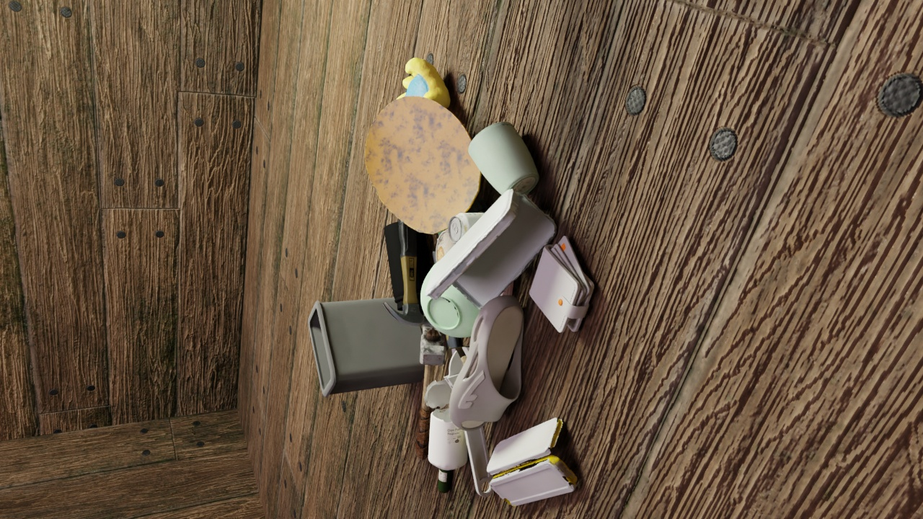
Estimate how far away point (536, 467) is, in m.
1.034
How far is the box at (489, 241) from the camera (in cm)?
103.3
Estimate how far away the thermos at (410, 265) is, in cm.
138.8
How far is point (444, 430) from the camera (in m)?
1.235
